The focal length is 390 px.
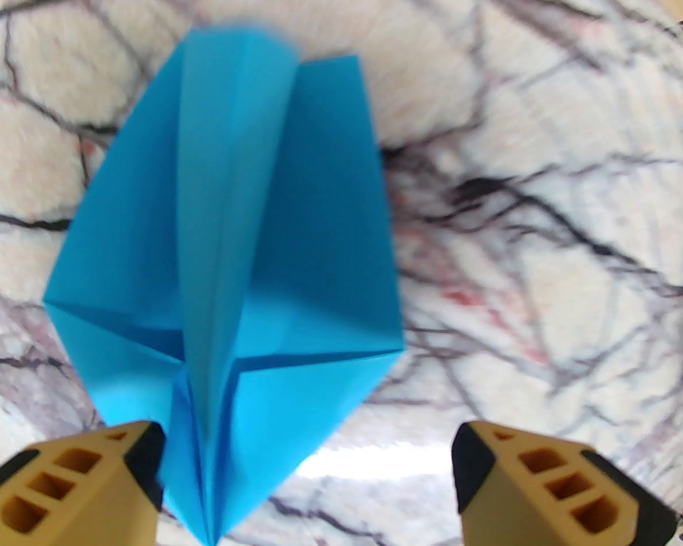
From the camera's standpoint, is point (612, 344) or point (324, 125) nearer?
point (324, 125)

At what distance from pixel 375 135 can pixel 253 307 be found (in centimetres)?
6.7

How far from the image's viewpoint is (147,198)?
0.097m

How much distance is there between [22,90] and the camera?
0.094 meters

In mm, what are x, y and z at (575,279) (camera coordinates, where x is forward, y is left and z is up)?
(148, -106, -4)

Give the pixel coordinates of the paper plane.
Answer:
[231,273]

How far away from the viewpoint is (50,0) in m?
0.088

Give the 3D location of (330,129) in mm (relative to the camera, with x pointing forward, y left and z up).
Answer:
(116, 3, 45)

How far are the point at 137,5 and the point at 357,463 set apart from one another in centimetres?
19.9

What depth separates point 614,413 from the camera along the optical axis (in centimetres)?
17.1

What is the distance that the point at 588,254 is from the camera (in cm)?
14.8

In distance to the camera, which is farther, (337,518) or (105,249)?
(337,518)

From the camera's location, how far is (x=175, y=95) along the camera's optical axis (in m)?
0.098

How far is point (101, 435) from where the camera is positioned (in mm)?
72

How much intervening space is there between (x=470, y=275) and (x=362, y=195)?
0.171ft

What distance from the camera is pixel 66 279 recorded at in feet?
0.296

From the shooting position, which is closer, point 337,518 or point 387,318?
point 387,318

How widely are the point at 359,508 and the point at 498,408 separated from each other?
0.245 ft
